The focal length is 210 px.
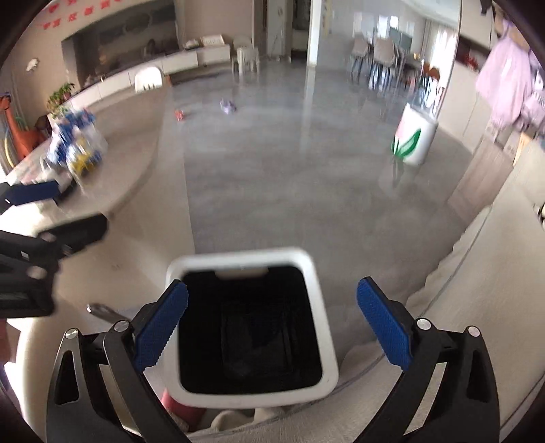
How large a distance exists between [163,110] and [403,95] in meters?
3.443

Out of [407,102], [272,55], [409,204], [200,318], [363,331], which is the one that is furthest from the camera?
[272,55]

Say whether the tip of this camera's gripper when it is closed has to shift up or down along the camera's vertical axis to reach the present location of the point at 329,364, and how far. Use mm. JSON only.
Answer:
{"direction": "down", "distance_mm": 123}

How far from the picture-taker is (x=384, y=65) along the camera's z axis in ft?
7.583

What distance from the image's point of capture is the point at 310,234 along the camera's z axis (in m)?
0.655

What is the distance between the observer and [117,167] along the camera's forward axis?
222 mm

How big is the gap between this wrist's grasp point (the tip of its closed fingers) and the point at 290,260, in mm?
159

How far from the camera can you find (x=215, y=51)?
6.325 feet

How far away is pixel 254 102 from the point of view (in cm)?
142.0

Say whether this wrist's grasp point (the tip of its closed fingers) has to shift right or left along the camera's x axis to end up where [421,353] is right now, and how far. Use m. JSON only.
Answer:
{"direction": "right", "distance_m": 0.048}

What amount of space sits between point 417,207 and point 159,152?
0.928m

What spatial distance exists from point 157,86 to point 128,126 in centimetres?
37.6

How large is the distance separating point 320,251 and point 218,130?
3.042 feet

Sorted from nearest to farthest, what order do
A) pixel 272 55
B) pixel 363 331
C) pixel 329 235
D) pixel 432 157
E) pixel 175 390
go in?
1. pixel 175 390
2. pixel 363 331
3. pixel 329 235
4. pixel 432 157
5. pixel 272 55

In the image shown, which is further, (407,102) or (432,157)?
(407,102)

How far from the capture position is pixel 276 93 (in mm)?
1607

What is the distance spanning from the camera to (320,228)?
2.198 ft

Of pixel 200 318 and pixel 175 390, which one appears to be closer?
pixel 175 390

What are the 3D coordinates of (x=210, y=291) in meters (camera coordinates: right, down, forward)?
(-0.105, 0.114, 0.331)

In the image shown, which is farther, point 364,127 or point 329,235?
point 364,127

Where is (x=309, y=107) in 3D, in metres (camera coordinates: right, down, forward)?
(0.280, -0.879, 1.384)

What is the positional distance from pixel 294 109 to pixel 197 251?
123.5 cm

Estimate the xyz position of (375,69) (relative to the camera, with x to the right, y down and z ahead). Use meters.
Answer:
(1.770, -2.653, 2.524)

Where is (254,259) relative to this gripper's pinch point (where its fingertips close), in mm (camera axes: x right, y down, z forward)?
(-26, 12, 154)

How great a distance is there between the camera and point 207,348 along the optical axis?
0.309 metres

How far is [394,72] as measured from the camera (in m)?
2.264

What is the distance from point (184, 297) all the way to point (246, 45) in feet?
10.637
